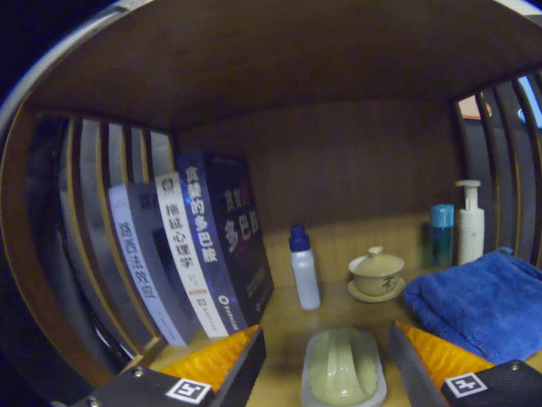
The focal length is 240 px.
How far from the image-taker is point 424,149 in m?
0.362

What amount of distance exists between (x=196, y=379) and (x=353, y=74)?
388 mm

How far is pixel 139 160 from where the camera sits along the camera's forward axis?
0.311 meters

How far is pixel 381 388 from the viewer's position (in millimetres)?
113

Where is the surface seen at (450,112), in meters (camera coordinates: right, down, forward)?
(0.328, -0.225, 0.347)

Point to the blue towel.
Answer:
(490, 302)

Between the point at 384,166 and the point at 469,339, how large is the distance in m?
0.330

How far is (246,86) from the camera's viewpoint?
0.308 m

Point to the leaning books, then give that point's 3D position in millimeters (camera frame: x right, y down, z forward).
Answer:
(196, 257), at (-86, 66, 258)

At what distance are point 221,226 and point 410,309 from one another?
0.259 meters

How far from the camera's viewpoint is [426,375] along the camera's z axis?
56 mm

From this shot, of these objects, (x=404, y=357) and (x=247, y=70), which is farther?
(x=247, y=70)

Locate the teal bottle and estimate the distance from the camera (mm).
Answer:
(441, 235), 296 mm

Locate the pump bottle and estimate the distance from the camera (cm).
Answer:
(471, 222), 28.4 cm

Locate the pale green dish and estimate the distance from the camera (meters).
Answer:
(343, 370), 0.127 meters

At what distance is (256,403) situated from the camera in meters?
0.142

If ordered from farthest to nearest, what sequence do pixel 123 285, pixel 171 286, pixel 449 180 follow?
pixel 449 180, pixel 171 286, pixel 123 285

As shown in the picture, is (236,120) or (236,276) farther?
(236,120)

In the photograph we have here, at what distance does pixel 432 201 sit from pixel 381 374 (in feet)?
1.165

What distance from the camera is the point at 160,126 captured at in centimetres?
37.6

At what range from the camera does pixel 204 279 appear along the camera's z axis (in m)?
0.259

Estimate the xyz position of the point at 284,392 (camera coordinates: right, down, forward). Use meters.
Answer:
(-0.001, 0.190, 0.152)
